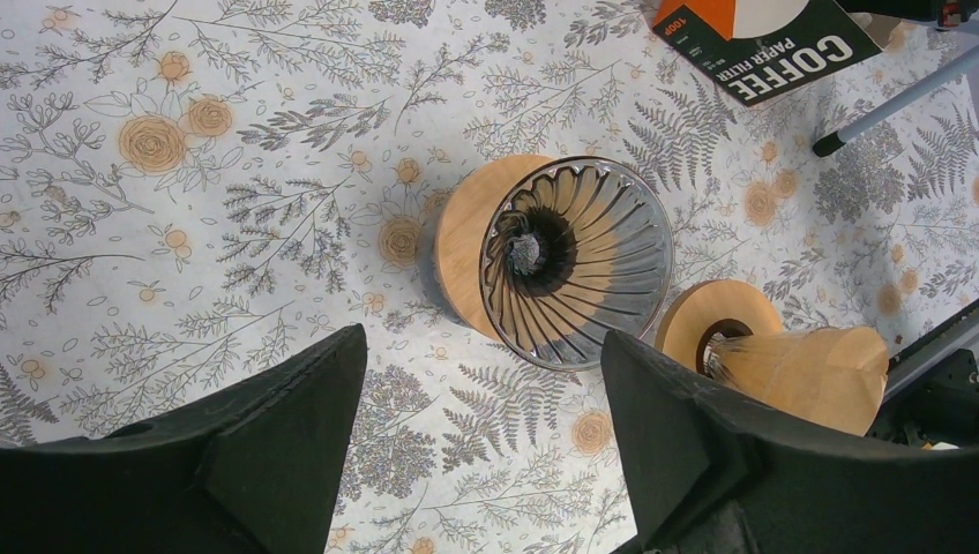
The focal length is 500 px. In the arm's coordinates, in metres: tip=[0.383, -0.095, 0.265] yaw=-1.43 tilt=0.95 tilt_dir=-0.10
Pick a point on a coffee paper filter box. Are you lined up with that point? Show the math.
Coffee paper filter box: at (765, 45)
Going straight down, the gripper lands at: (386, 316)
Error right in the picture ~ 0.305 m
Error up in the picture ~ 0.229 m
Picture right, in the arm's axes = (cos(yaw), sin(yaw)) = (cos(-1.43), sin(-1.43)) = (0.140, -0.990)
Picture up, in the arm's axes = (-sin(yaw), cos(yaw)) = (0.990, 0.140)
Move = error right * picture right + error up * picture up = 0.305 * (0.140, -0.990) + 0.229 * (0.990, 0.140) = (0.269, -0.270) m
New position = tip + move = (0.383, -0.095) + (0.269, -0.270) = (0.652, -0.365) m
Distance to move = sqrt(0.269**2 + (-0.270)**2) = 0.381 m
Lined up (within 0.02 m)? 0.381 >= 0.02, so no
